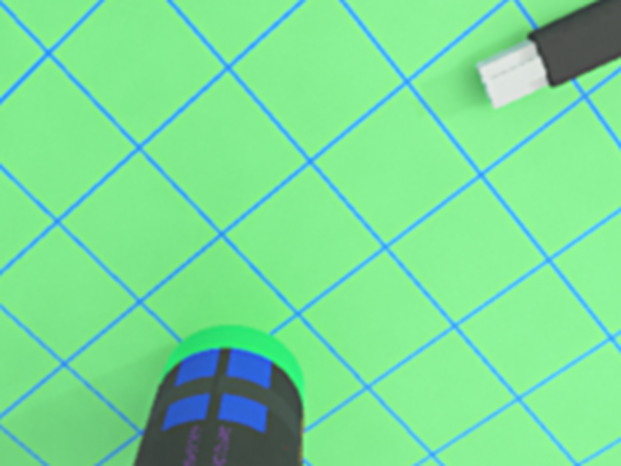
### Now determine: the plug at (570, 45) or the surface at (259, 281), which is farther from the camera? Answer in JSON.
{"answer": "surface at (259, 281)"}

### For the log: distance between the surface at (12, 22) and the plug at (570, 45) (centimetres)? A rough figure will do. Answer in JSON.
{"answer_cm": 15}

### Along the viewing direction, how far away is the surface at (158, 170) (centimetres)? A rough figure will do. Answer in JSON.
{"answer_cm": 25}

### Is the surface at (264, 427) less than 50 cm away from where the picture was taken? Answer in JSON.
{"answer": true}

